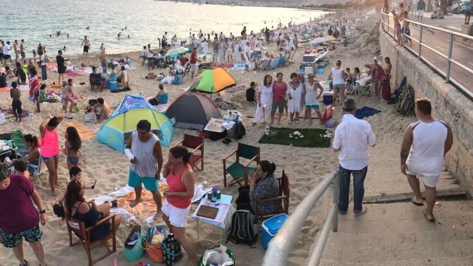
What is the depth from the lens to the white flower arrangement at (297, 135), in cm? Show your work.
Edge pixels: (289, 136), (303, 134)
True span parallel to the image plane ≈ 38.9 cm
Apparent span = sqrt((303 - 289)^2 + (136 - 134)^2) = 14 px
Focal length ≈ 370 px
Depth = focal length * true span / apparent span = 370 * 38.9 / 14 = 1028.1 cm
